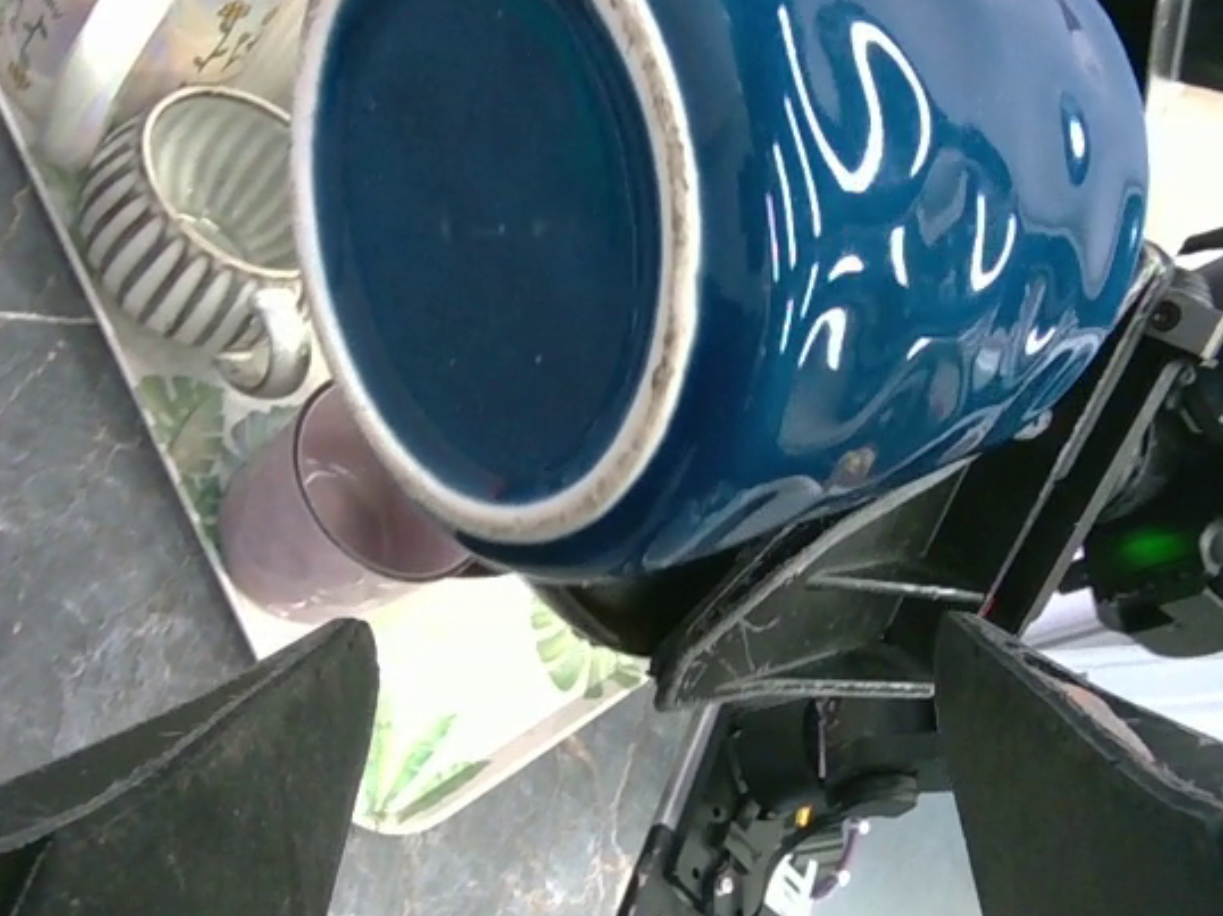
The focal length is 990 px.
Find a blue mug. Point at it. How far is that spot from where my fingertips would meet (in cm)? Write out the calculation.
Where the fingertips would meet: pixel (651, 632), depth ~ 14.9 cm
Blue mug: pixel (724, 198), depth ~ 8.3 cm
Forward = object depth - fingertip depth = 8.3 - 14.9 = -6.6 cm
Right of the fingertips ~ 0.7 cm
Down from the fingertips ~ -4.5 cm
Straight-line distance = sqrt(forward**2 + right**2 + down**2) = sqrt((-6.6)**2 + 0.7**2 + (-4.5)**2) = 8.0 cm
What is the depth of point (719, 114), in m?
0.082
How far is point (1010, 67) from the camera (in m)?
0.104
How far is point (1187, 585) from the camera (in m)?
0.291
